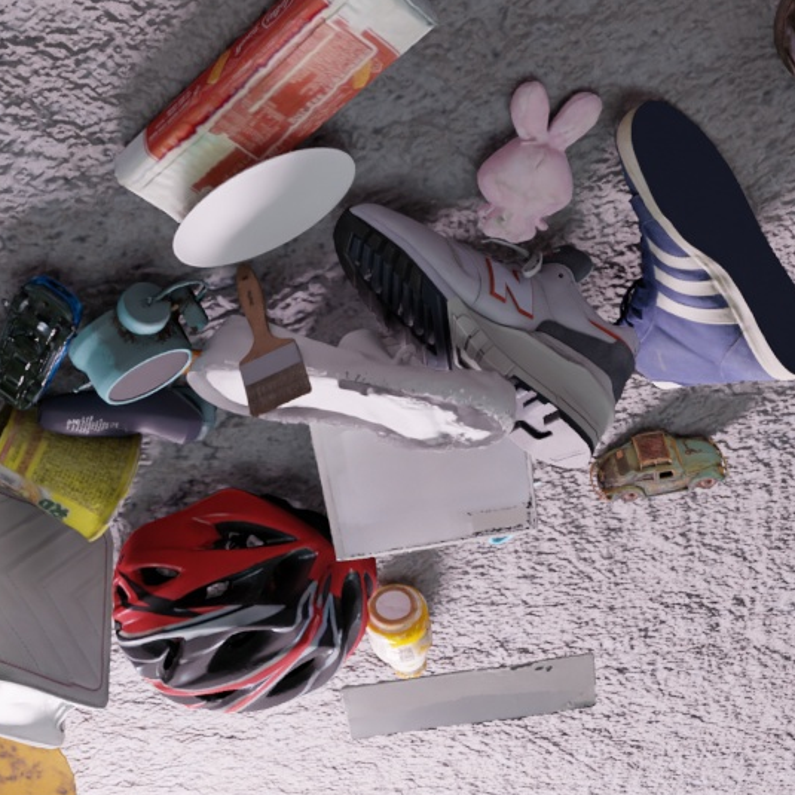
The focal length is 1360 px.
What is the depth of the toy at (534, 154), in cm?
91.8
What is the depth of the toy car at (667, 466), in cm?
114.8
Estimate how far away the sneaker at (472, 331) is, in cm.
96.3
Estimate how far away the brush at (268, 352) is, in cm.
95.4
